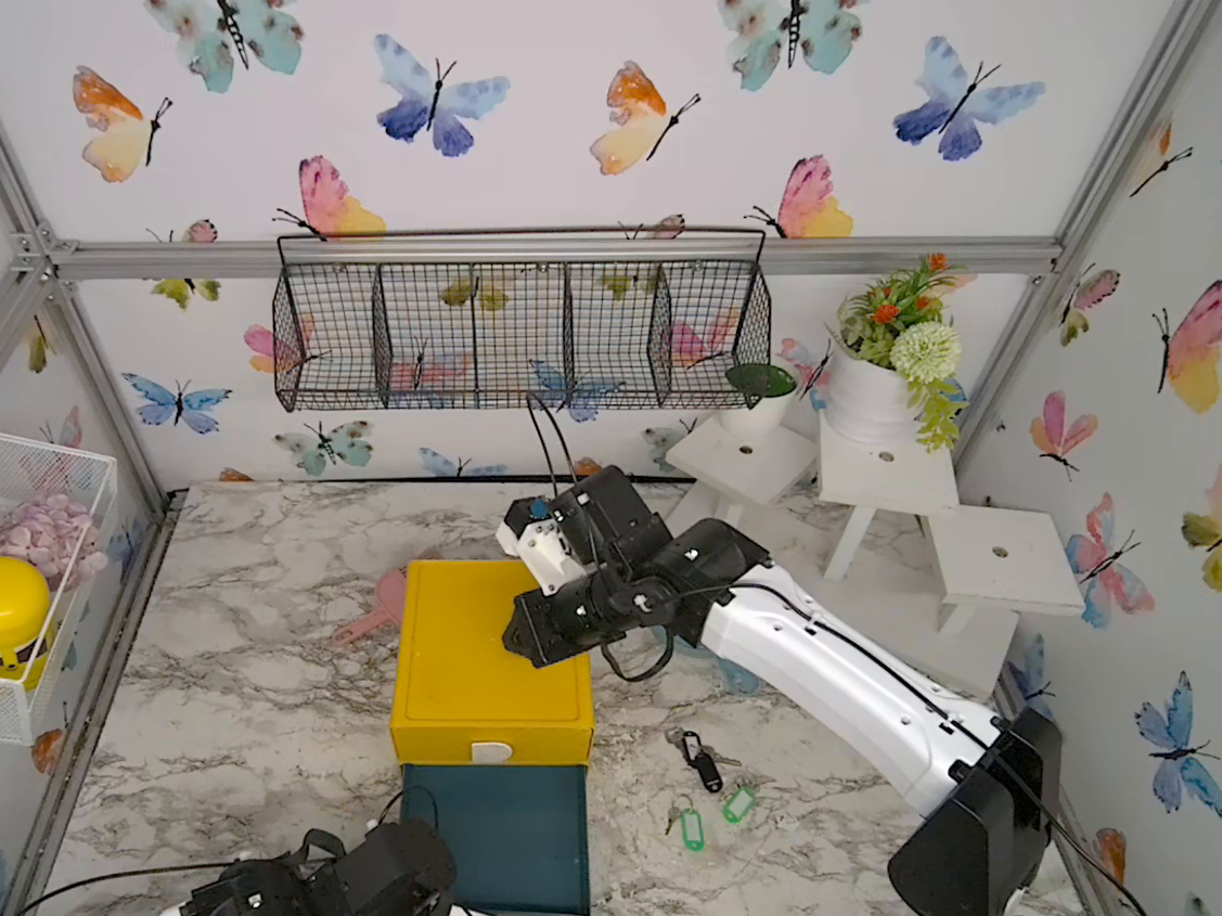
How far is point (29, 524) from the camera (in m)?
0.698
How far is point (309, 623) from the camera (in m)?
1.094
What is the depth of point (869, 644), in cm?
52.3
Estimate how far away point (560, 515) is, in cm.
64.2
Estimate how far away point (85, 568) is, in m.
0.731
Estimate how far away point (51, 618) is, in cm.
66.1
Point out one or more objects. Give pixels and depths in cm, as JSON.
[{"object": "key with black tag", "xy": [707, 763], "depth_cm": 95.9}, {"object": "yellow plastic drawer box", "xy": [471, 697], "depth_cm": 76.3}, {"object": "white stepped plant stand", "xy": [860, 479], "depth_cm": 94.0}, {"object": "blue plastic dustpan", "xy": [746, 686], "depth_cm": 100.7}, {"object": "pink flower bunch", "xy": [55, 533], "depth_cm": 70.4}, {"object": "white pot with flowers", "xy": [895, 375], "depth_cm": 86.6}]
